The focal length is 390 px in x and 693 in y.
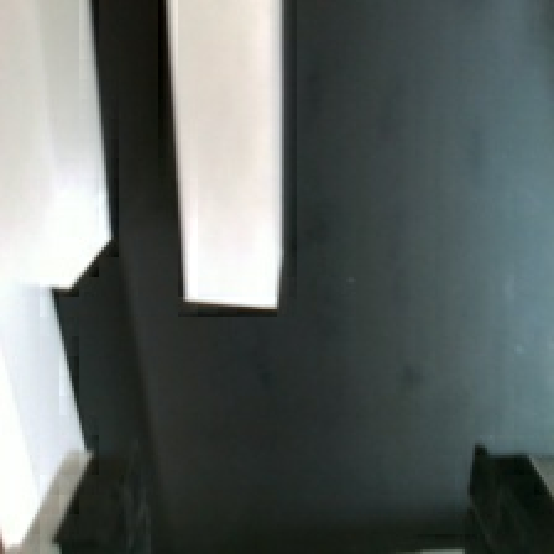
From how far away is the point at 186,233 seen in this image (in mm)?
130

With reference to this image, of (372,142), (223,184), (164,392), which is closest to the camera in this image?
(223,184)

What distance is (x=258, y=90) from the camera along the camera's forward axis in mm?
120

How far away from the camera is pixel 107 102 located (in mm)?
154

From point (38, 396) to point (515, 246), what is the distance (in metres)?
0.207

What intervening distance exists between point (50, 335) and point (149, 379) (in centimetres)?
4.5

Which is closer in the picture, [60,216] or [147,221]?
[60,216]

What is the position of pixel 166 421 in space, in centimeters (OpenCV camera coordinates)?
(-5.3, 3.9, 18.1)

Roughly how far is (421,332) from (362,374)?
0.026 m

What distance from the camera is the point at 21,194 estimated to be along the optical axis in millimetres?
132

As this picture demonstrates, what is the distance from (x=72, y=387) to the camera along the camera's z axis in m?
0.181

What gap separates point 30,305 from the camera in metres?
0.169

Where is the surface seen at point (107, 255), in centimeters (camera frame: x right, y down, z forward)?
(-7.4, -0.4, 16.7)

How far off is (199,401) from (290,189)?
0.228 feet

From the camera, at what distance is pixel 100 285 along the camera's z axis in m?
0.170

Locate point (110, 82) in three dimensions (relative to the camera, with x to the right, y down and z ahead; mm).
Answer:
(-67, -42, 153)

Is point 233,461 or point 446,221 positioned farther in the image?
point 233,461

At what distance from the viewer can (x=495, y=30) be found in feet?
0.458

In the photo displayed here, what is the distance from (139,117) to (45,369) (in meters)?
0.080

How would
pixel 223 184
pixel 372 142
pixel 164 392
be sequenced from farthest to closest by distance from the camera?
pixel 164 392, pixel 372 142, pixel 223 184

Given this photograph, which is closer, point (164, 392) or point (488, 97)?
point (488, 97)

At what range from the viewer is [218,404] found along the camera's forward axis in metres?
0.177

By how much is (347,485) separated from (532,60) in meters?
0.122
